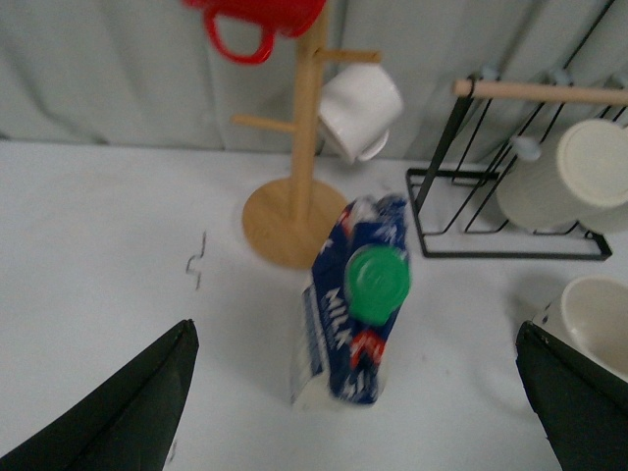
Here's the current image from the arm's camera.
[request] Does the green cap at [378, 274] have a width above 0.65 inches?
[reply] Yes
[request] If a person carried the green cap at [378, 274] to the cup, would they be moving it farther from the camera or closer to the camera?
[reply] Farther
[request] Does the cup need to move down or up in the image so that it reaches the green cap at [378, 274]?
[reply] Down
